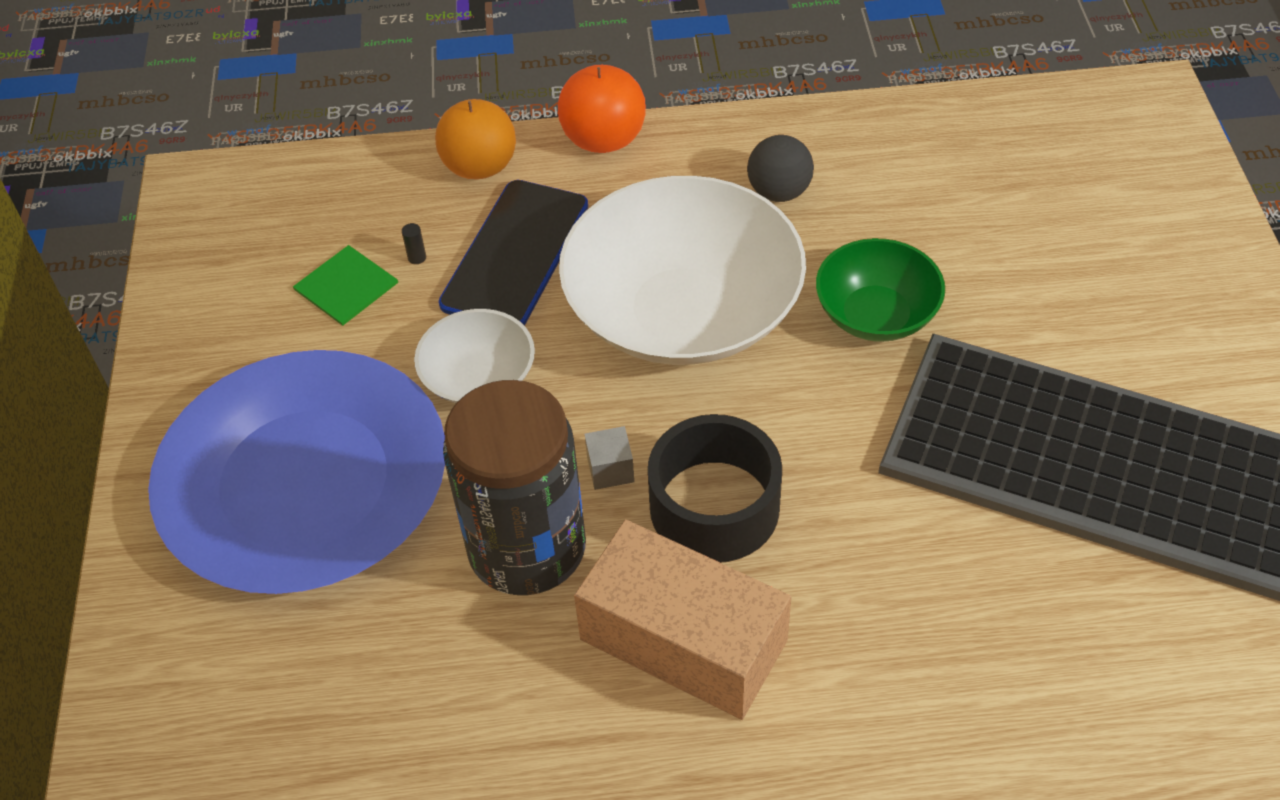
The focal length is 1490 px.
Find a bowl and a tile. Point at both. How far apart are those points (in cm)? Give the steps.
Bowl: pixel (682, 269), depth: about 117.4 cm
Tile: pixel (345, 285), depth: about 117.7 cm
Offset across the image: about 26.7 cm
Depth offset = 117.7 - 117.4 = 0.3 cm
Distance = sqrt(offset across the image^2 + depth offset^2) = sqrt(26.7^2 + 0.3^2) = 26.7 cm
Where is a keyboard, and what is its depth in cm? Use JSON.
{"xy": [1094, 462], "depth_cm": 103.3}
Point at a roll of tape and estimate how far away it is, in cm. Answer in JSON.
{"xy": [715, 448], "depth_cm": 105.1}
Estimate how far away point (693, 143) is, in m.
1.267
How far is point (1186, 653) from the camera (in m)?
0.960
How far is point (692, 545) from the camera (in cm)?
100.2
